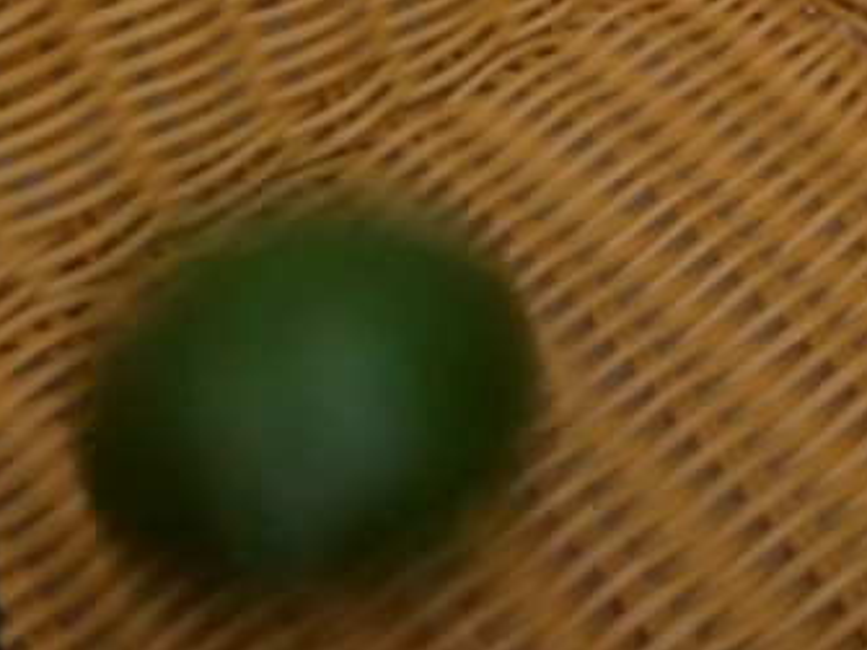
Depth-wise, along the approach, the dark green round fruit lies in front of the fingers by 6.9 cm.
Measured sideways from the fingers, the position of the dark green round fruit is 1.7 cm left.
